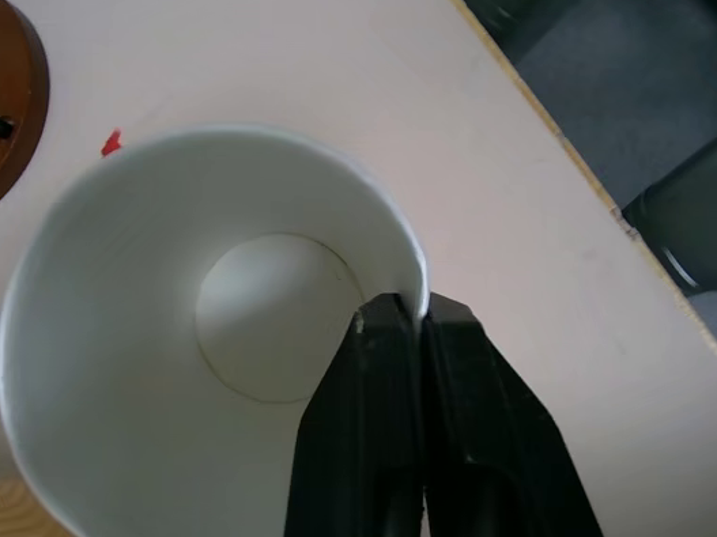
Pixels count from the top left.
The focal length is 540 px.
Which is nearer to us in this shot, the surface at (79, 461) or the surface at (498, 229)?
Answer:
The surface at (79, 461).
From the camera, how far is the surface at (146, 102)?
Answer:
20.0 centimetres.
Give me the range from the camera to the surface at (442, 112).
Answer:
18.2 centimetres.
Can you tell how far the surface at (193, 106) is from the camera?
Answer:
19.6 centimetres.
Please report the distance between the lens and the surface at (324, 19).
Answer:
19.3 centimetres.
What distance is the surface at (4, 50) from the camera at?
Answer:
20.2 centimetres.
